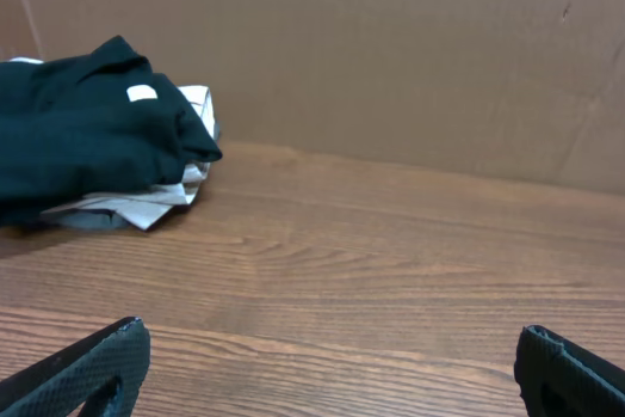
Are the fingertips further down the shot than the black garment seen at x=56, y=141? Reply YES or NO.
YES.
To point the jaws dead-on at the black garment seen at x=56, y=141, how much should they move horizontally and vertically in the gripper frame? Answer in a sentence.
It's 9.3 in left and 0.9 in down in the gripper's frame.
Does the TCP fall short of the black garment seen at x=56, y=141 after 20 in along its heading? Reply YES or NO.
NO.
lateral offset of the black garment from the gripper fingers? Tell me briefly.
9.3 in left, roughly.
